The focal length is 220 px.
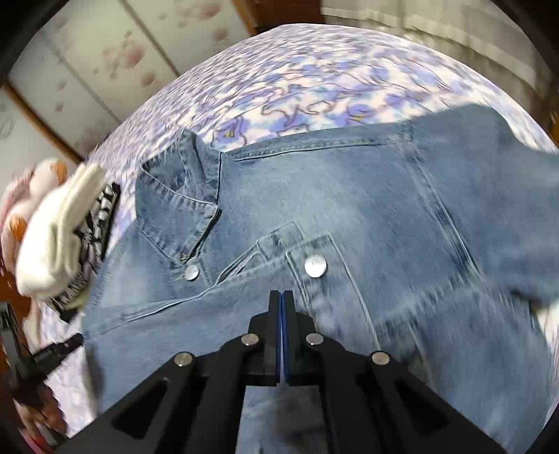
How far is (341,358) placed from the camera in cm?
6.7

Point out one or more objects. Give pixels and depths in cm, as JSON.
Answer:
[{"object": "denim shirt", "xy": [349, 196], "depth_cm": 17.6}]

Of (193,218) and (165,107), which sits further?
(165,107)

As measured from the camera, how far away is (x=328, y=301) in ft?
0.482

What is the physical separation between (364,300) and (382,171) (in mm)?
114

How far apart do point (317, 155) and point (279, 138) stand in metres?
0.058

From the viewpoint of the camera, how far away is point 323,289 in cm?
15.2

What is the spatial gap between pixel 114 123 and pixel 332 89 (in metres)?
2.124

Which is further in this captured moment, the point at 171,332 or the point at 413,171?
the point at 171,332

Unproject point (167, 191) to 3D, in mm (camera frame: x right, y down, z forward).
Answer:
(-156, -67, 262)

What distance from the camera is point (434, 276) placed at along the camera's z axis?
0.122 metres

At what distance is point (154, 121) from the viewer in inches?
21.19

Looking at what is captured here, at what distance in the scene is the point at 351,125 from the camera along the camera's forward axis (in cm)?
21.6

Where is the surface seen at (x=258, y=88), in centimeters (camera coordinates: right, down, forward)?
(-4.1, -29.2, 33.7)

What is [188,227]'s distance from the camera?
225 millimetres

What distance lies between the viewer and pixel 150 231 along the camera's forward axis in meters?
0.244

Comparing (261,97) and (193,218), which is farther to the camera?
(261,97)

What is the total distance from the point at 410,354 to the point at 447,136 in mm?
194
